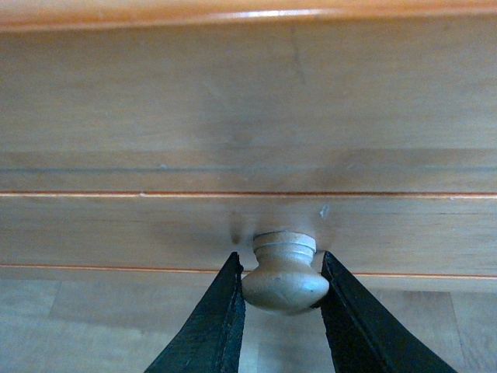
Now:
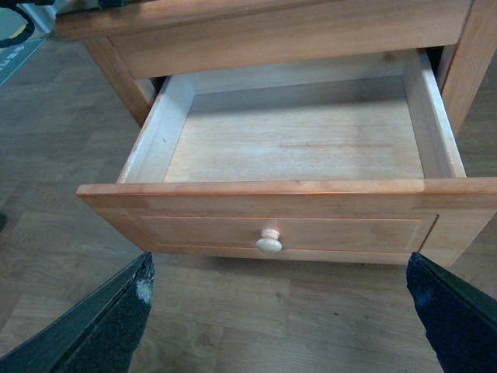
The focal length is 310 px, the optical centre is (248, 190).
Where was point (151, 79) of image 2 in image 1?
out of view
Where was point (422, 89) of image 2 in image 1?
out of view
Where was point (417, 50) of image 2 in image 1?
out of view
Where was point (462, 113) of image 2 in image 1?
out of view
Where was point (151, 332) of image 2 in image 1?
out of view
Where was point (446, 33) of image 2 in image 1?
out of view
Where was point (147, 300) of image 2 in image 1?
on the gripper
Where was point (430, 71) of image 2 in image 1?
out of view
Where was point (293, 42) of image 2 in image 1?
out of view
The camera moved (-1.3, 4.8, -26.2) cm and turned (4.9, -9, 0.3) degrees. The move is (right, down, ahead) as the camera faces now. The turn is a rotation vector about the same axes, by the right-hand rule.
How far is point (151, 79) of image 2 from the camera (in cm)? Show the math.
Match in image 1: out of view, so can't triangulate
Estimated depth ≈ 42.6 cm
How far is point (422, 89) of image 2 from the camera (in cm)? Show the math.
Match in image 1: out of view, so can't triangulate
Estimated depth ≈ 35.3 cm
